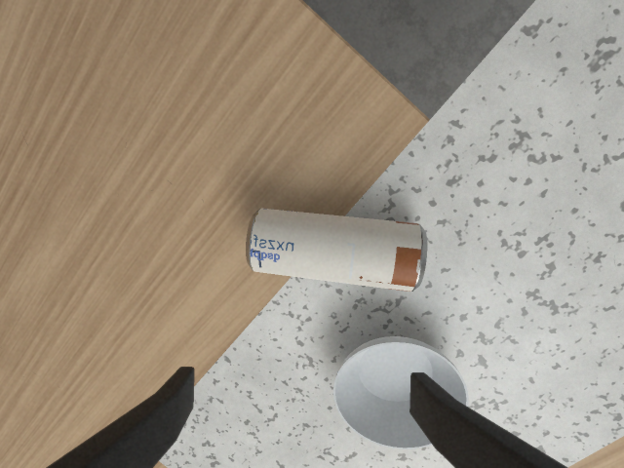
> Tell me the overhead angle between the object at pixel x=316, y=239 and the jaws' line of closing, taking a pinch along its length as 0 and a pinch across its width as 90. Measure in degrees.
1°
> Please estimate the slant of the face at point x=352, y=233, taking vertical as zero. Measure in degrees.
41°
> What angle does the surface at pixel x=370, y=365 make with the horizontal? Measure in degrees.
0°
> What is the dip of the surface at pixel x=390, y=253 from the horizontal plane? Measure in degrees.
21°
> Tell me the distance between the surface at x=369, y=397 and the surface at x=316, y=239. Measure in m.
0.185 m
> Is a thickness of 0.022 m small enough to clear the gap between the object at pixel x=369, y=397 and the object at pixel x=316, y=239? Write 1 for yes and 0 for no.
1
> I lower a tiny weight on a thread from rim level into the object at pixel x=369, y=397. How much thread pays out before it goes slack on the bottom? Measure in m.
0.034 m
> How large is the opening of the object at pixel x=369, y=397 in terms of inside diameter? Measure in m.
0.107 m
